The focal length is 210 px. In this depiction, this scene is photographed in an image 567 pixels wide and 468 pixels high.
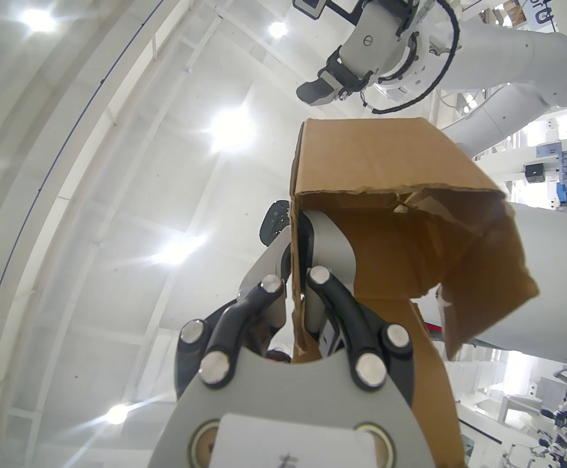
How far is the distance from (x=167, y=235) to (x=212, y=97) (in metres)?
2.52

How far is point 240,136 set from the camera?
376.8 cm

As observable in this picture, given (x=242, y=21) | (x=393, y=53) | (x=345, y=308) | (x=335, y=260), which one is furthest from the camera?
(x=242, y=21)

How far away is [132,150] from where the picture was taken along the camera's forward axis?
3250 mm

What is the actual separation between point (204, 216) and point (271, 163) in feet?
5.09

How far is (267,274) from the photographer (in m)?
0.09

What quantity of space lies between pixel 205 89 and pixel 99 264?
3.38 meters

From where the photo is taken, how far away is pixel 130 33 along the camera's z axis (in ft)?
9.37

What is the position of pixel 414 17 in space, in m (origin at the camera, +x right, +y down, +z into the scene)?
(0.104, -0.175, 0.172)

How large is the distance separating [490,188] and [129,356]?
4.98m

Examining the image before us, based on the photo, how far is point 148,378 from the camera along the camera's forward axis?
3.55 metres

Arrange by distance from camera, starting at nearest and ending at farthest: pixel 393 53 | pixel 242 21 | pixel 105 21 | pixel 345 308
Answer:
pixel 345 308 → pixel 393 53 → pixel 105 21 → pixel 242 21

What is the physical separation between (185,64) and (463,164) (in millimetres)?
4599

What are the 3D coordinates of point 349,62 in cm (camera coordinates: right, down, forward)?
(5.7, -16.1, 21.2)

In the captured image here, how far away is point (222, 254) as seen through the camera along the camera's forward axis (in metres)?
3.90

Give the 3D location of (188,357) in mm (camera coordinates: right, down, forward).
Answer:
(-32, 42, 62)

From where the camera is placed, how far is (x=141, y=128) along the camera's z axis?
325.7 centimetres

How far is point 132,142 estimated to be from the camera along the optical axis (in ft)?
10.62

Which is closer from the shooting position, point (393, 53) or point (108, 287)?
point (393, 53)

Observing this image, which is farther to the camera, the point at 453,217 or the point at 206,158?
the point at 206,158

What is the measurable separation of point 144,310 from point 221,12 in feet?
17.57

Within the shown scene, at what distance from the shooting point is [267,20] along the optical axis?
3.74 m
